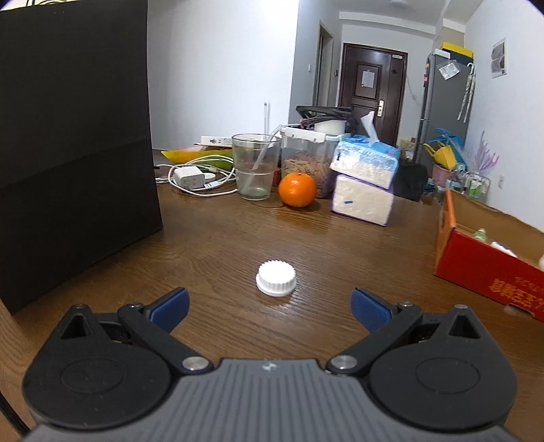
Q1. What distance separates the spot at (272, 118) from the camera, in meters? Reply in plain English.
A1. 2.66 m, roughly.

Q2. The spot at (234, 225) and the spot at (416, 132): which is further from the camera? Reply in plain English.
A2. The spot at (416, 132) lies farther out.

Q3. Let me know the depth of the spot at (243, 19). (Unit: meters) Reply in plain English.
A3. 2.21 m, roughly.

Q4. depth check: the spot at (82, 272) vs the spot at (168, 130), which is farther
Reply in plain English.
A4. I'd go with the spot at (168, 130).

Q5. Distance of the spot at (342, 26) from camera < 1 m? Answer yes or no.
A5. no

